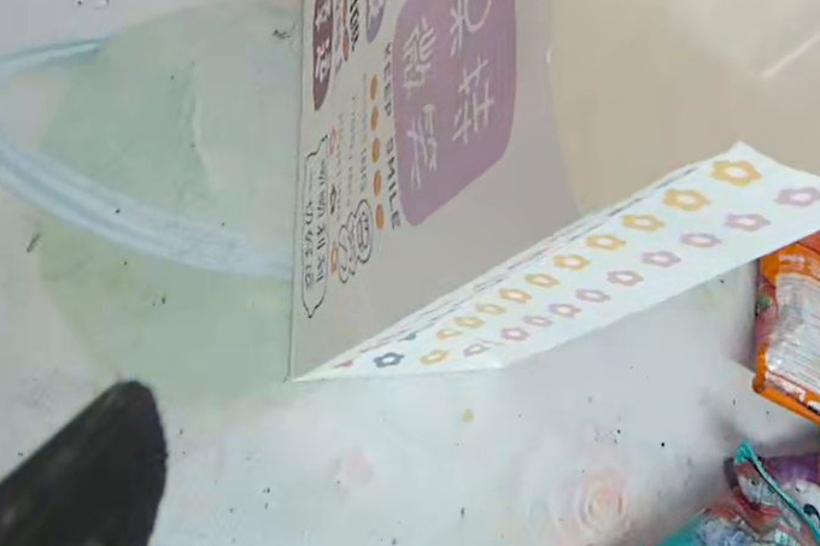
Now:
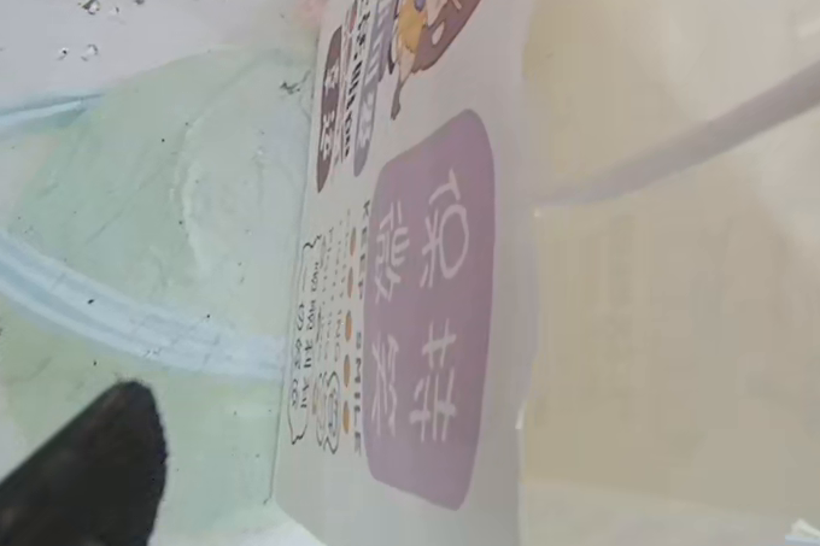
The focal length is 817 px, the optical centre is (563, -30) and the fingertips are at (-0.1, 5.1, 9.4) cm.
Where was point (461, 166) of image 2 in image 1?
out of view
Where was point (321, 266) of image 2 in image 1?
[329, 158]
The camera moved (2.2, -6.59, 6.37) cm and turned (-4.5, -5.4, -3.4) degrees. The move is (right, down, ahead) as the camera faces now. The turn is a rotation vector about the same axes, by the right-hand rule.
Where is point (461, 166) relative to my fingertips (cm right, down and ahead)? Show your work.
Same point in image 1: out of view, so can't triangulate
Estimated depth ≈ 18.4 cm
Right of the camera ≈ -2.3 cm
Down from the camera ≈ 4.1 cm
Offset = (right, down, depth) − fingertips = (-2.3, 4.1, 18.4) − (-0.1, 5.1, 9.4) = (-2.2, -1.0, 9.0) cm
Would the fingertips close on that exact spot? no
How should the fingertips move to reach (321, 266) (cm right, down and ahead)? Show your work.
Same point in image 1: (329, 158)
Lens distortion: small
Without the rotation = (329, 158) rotated by (4.5, 5.4, 3.4) degrees = (405, 77)
Disparity in y = 77 − 266 = -189 px
Pixels from centre = 77 − (-30) = 107 px
Depth = (focal length × move down − pixels from centre × move ahead) / disparity = (817 × (-6.59) − 107 × 6.37) / (-189) = (-5384.03 − 681.59) / (-189) = -6065.62 / (-189) = 32.1 cm
Right of the camera ≈ -9.5 cm
Down from the camera ≈ 10.9 cm
Offset = (right, down, depth) − fingertips = (-9.5, 10.9, 32.1) − (-0.1, 5.1, 9.4) = (-9.4, 5.8, 22.7) cm
Would the fingertips close on that exact spot? no
